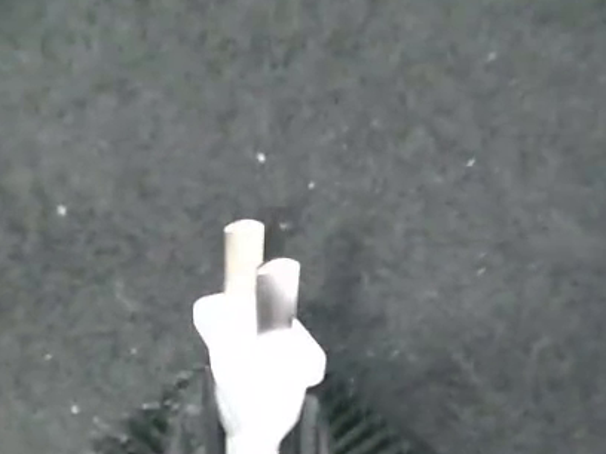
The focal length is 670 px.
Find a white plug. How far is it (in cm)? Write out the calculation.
Pixel: (268, 359)
Edge pixels: (212, 373), (323, 353)
Size in pixels = √((323 − 212)² + (373 − 353)²) = 113 px
True size ≈ 1.9 cm
Distance = focal length × true size ÷ size in pixels = 670 × 1.9 ÷ 113 = 11.3 cm
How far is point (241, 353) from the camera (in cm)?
10.9
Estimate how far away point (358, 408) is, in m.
0.11
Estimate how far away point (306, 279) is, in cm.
11.3
